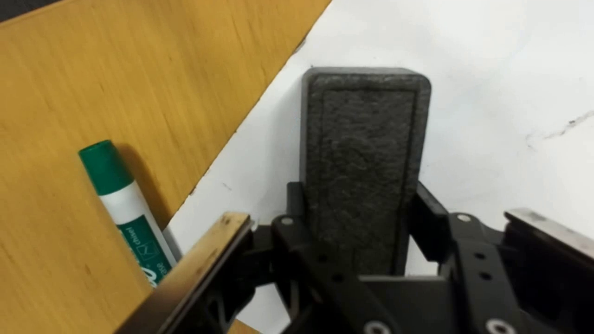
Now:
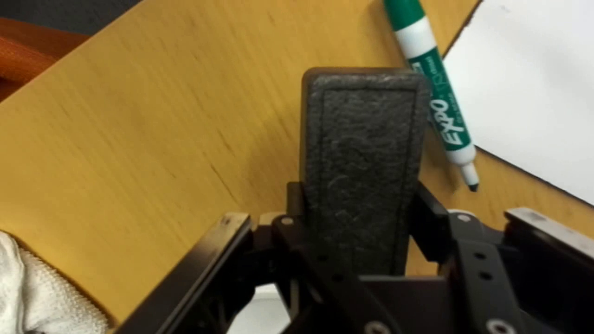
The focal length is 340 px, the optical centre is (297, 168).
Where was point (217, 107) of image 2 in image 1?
out of view
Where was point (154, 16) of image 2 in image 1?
out of view
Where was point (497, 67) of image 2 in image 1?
hidden
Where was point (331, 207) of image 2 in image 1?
moved
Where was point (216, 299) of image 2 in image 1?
on the gripper
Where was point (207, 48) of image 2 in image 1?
out of view
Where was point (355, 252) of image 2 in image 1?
moved
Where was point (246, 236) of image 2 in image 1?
on the gripper
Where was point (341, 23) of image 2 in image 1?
[58, 154]
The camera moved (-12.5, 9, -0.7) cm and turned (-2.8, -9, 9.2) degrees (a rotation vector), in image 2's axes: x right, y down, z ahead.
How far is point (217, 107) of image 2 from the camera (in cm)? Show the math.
Match in image 1: out of view, so can't triangulate
Depth ≈ 23.7 cm
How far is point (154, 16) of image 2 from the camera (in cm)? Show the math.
Match in image 1: out of view, so can't triangulate
Depth ≈ 21.5 cm
